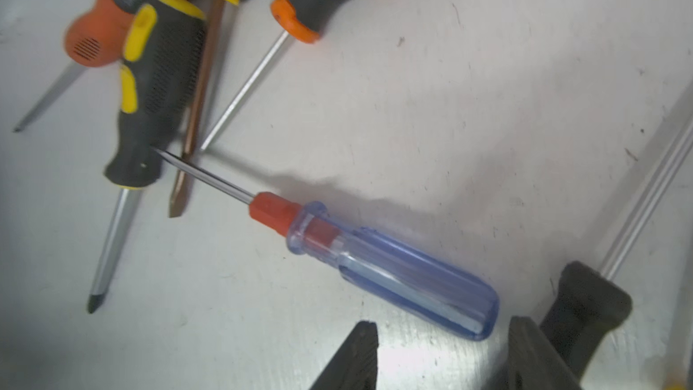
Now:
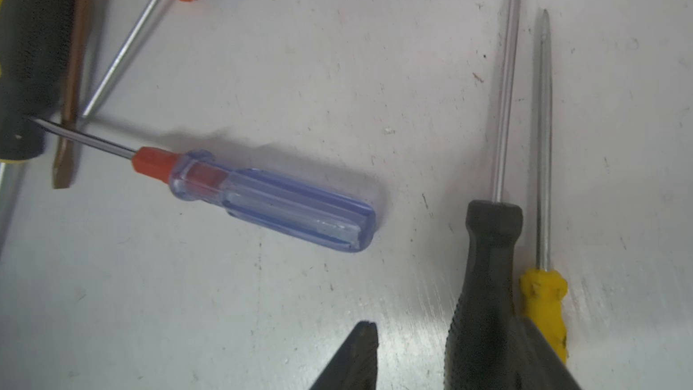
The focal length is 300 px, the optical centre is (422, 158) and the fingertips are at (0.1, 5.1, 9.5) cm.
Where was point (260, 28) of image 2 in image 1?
[381, 75]
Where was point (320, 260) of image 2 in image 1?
[426, 332]
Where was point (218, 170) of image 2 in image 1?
[334, 228]
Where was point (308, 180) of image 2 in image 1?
[420, 245]
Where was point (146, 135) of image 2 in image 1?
[258, 174]
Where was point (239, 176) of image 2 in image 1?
[356, 240]
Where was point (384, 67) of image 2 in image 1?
[516, 130]
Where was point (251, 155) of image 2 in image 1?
[360, 208]
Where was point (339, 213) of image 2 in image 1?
[462, 296]
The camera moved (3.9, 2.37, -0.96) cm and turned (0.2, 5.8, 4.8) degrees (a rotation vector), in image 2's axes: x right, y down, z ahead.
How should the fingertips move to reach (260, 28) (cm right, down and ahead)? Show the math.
Same point in image 1: (381, 75)
Lens distortion: small
Corrected for the turn = (381, 75) rotated by (-0.2, -5.8, -4.8) degrees = (343, 80)
Disparity in x = 343 - 260 = 83 px
Pixels from centre = 343 - 422 = -79 px
Depth = (focal length × move right - pixels from centre × move ahead) / disparity = (300 × 3.9 - (-79) × (-0.96)) / 83 = (1170 - 75.84) / 83 = 1094.16 / 83 = 13.2 cm
Right of the camera ≈ -7.3 cm
Down from the camera ≈ -5.3 cm
Offset = (right, down, depth) - fingertips = (-7.3, -5.3, 13.2) - (0.1, 5.1, 9.5) = (-7.4, -10.4, 3.7) cm
Between the fingers? no
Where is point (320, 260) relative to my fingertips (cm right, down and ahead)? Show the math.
Same point in image 1: (426, 332)
Lens distortion: small
Corrected for the turn = (426, 332) rotated by (-0.2, -5.8, -4.8) degrees = (410, 334)
Disparity in x = 410 - 320 = 90 px
Pixels from centre = 410 - 422 = -12 px
Depth = (focal length × move right - pixels from centre × move ahead) / disparity = (300 × 3.9 - (-12) × (-0.96)) / 90 = (1170 - 11.52) / 90 = 1158.48 / 90 = 12.9 cm
Right of the camera ≈ -4.4 cm
Down from the camera ≈ 4.2 cm
Offset = (right, down, depth) - fingertips = (-4.4, 4.2, 12.9) - (0.1, 5.1, 9.5) = (-4.5, -0.9, 3.4) cm
Between the fingers? no
